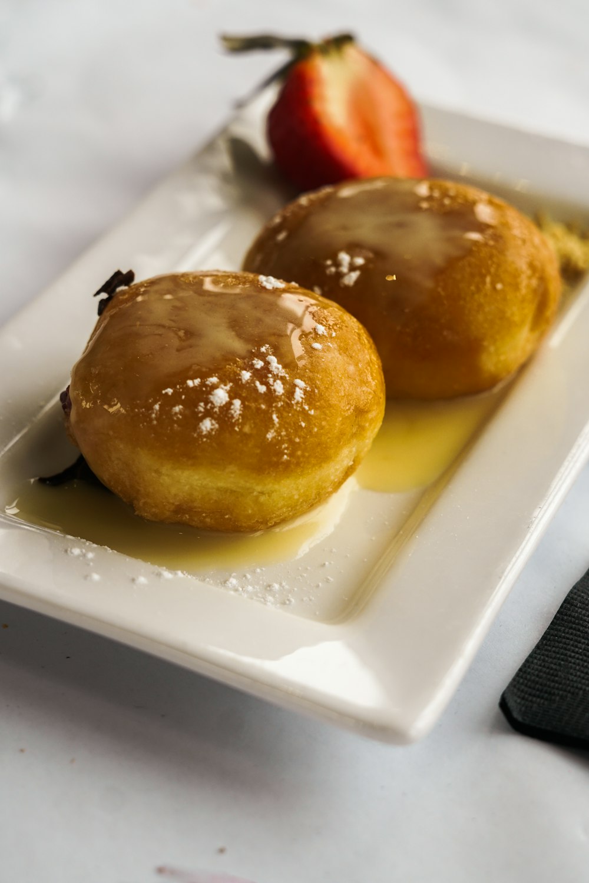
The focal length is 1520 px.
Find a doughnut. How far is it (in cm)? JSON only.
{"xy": [224, 400], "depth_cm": 27.8}
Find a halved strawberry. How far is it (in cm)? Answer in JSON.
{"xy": [339, 115], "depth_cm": 37.9}
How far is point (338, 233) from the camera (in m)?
0.320
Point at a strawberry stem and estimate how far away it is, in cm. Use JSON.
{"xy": [283, 44], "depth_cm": 38.6}
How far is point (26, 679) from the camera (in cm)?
27.3
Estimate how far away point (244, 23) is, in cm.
48.6
